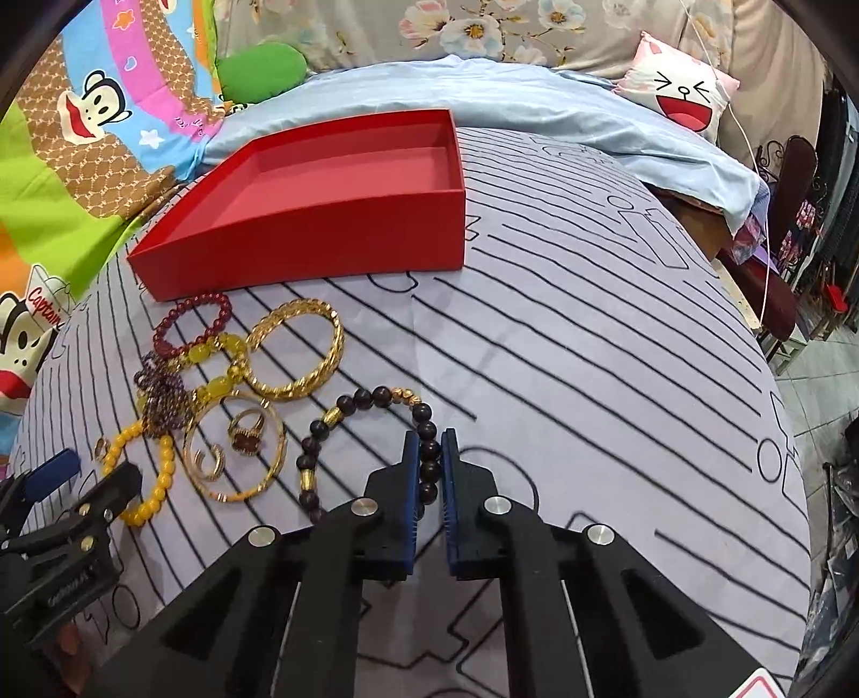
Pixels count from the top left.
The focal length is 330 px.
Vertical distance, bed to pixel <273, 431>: 0 cm
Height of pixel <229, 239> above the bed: 4 cm
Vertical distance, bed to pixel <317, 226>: 4 cm
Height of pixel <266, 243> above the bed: 4 cm
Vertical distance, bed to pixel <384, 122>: 4 cm
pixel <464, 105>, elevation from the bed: 2 cm
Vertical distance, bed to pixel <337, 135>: 3 cm
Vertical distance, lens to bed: 12 cm
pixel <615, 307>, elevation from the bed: 0 cm
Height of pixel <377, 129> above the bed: 3 cm
